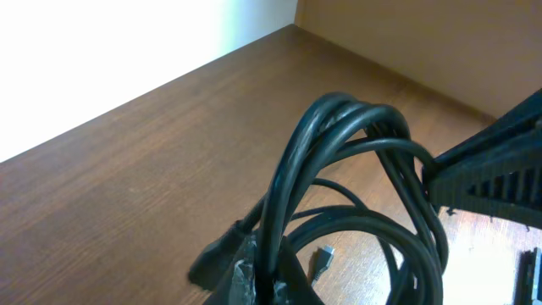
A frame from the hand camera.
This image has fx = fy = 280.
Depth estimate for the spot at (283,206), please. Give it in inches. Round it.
about 3 in
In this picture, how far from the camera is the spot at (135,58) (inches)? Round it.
about 21 in
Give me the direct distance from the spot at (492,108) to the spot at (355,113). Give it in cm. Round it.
about 79 cm
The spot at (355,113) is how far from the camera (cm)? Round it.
about 9 cm
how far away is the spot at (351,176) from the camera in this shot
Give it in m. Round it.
about 0.51 m
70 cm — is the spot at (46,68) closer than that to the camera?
yep
